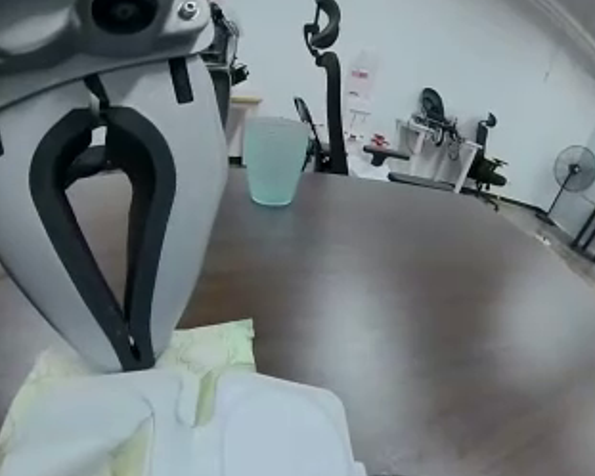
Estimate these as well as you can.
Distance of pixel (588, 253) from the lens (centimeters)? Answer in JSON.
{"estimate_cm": 306.2}
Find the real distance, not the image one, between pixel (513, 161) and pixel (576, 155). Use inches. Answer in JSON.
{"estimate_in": 53.7}
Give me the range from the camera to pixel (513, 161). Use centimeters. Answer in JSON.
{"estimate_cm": 375.7}
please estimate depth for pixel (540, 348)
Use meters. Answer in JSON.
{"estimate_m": 0.197}
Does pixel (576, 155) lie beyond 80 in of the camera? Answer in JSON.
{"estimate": true}
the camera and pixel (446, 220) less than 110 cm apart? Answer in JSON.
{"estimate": true}
